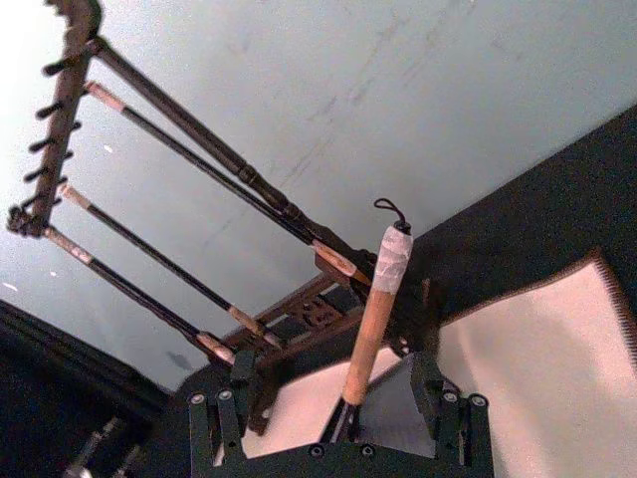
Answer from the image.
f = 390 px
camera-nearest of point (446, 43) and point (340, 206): point (446, 43)
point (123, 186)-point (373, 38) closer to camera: point (373, 38)
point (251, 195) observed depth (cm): 27
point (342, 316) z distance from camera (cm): 35
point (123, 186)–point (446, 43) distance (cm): 47
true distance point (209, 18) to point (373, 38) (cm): 16
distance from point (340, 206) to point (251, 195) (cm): 22
